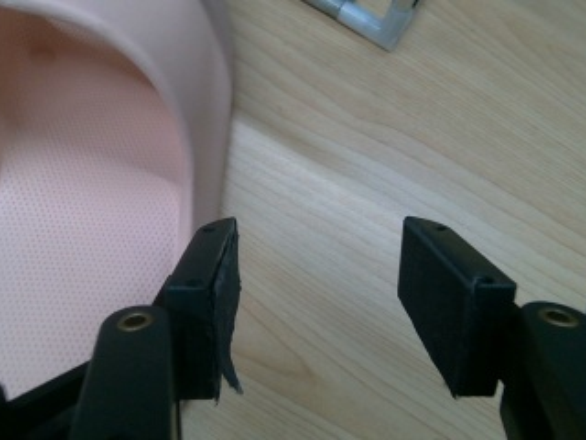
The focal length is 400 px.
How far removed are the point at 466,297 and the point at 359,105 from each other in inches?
6.32

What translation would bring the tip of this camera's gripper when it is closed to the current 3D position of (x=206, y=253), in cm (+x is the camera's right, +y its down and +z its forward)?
(-2.6, 0.1, -2.7)

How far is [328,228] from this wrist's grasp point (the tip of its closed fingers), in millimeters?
80

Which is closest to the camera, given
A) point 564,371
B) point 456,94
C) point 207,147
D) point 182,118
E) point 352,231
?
point 564,371

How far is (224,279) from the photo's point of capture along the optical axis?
8.3cm

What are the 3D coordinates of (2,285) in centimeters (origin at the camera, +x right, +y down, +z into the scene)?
(-10.4, 2.3, 14.0)

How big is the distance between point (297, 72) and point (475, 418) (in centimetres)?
18.8

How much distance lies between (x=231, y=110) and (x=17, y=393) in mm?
149

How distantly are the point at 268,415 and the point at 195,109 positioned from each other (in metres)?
0.127

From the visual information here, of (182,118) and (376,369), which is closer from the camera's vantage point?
(182,118)

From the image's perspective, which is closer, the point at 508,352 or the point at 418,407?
the point at 508,352

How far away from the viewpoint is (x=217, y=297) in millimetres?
75

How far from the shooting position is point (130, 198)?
156 mm

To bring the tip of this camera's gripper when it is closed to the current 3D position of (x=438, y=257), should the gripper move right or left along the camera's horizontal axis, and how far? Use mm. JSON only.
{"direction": "right", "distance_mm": 23}

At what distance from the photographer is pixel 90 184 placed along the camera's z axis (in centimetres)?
15.7

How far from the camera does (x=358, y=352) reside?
177 millimetres

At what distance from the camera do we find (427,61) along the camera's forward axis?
0.748ft

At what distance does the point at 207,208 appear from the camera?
0.167 metres

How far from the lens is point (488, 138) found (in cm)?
21.8

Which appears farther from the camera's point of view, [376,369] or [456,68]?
[456,68]

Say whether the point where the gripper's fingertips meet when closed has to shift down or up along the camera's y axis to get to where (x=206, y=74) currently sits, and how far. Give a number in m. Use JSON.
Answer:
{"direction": "up", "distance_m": 0.066}

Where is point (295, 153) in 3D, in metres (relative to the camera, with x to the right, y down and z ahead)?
(0.001, -0.034, 0.202)

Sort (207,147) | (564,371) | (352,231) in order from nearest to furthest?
(564,371), (207,147), (352,231)

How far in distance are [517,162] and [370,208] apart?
0.088 meters

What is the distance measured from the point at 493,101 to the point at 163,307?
0.221 m

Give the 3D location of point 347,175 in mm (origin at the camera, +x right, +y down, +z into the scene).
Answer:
(27, -23, 201)

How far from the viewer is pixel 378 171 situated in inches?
8.03
